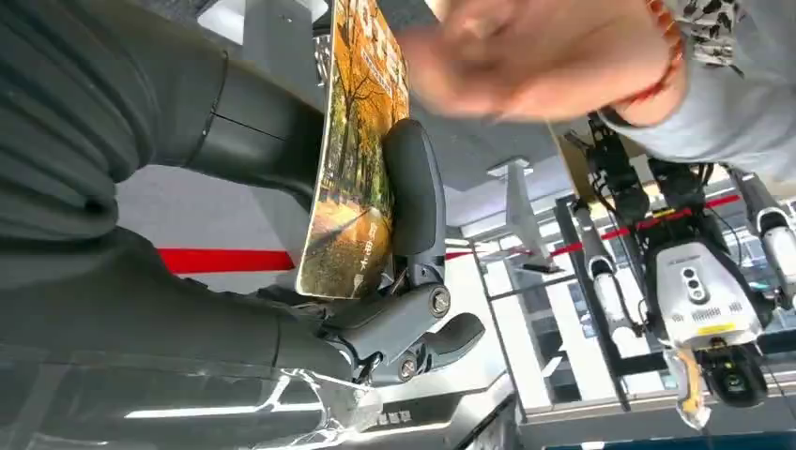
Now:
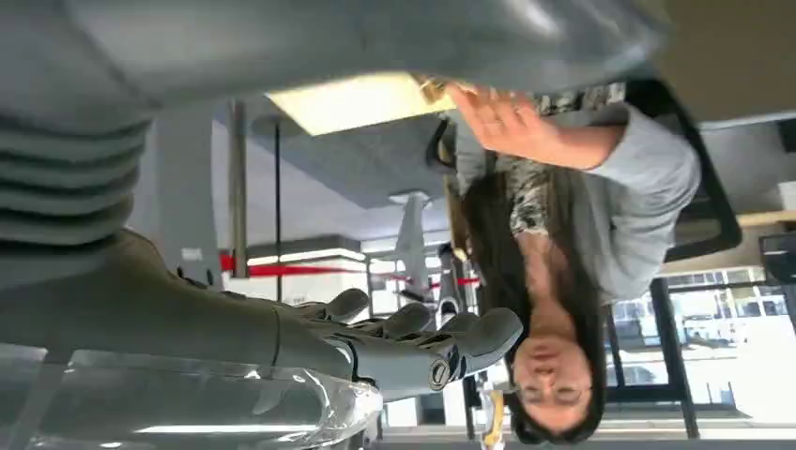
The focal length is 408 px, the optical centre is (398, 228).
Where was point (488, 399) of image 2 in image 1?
[676, 360]
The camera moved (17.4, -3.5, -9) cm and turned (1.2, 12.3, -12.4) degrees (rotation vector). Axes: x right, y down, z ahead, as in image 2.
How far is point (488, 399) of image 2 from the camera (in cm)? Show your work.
Same point in image 1: (676, 360)
Lens distortion: small
Without the rotation = (676, 360) rotated by (-1.2, -12.3, 12.4) degrees = (534, 398)
Parallax in x = 534 - 488 = 46 px
Pixels from centre = 534 - 398 = 136 px
Depth = (focal length · move right - pixels from centre · move ahead) / parallax = (408 · 17.4 - 136 · (-9)) / 46 = (7099.2 - (-1224)) / 46 = 8323.2 / 46 = 180.9 cm
